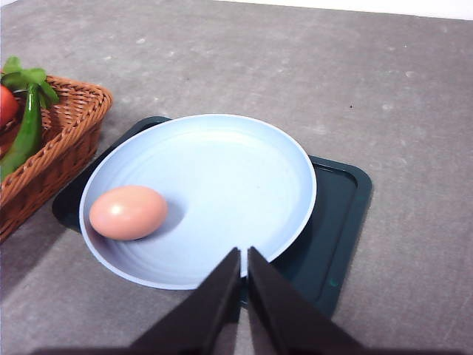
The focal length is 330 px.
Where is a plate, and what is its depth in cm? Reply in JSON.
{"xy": [235, 180], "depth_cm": 31.5}
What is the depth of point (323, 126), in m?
0.376
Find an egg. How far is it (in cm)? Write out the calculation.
Position in the image: (128, 212)
Edge pixels: (121, 186), (135, 239)
Size in the image = √((135 - 121)² + (239 - 186)²) = 55 px
Physical size ≈ 4.4 cm
Distance = focal length · physical size / size in the image = 330 · 4.4 / 55 = 26.4 cm
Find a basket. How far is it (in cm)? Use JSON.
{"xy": [38, 177], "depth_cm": 28.9}
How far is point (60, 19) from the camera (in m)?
0.657
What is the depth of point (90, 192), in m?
0.285
